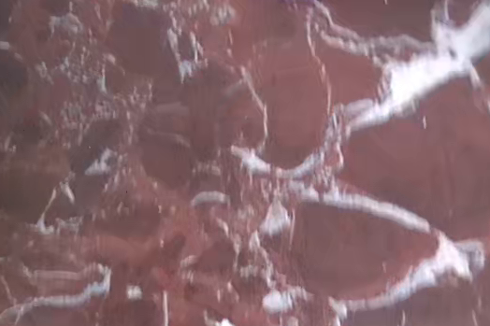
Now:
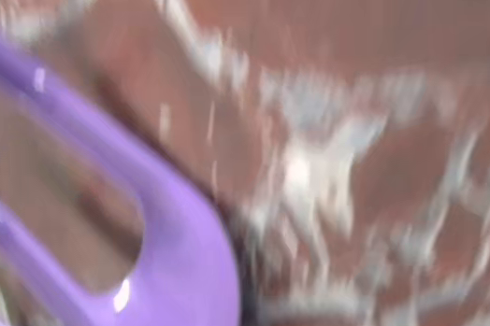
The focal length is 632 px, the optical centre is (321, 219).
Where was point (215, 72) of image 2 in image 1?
out of view
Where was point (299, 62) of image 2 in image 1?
out of view
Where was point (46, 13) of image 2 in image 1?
out of view
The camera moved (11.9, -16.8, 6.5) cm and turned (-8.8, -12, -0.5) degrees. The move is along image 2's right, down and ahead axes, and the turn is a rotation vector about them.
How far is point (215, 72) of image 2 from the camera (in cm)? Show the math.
Same point in image 1: out of view, so can't triangulate
Estimated depth ≈ 12.4 cm
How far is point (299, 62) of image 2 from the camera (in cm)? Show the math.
Same point in image 1: out of view, so can't triangulate
Estimated depth ≈ 11.2 cm
